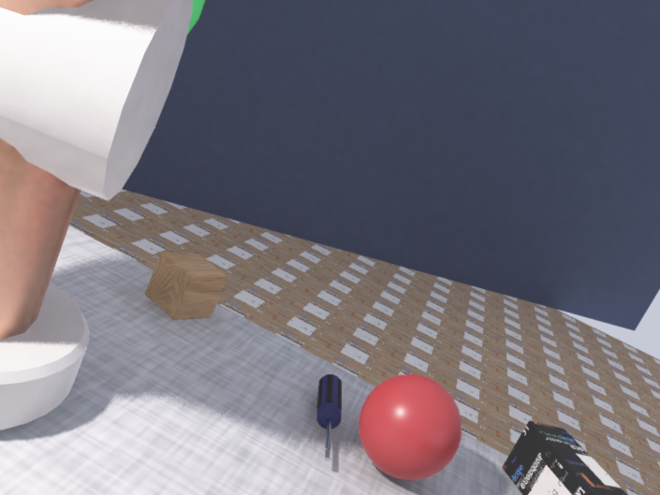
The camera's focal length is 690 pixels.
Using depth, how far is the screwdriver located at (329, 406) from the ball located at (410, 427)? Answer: roughly 6.9 cm
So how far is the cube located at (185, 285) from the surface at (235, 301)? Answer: roughly 196.6 cm
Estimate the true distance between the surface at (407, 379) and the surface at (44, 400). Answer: roughly 21.4 cm
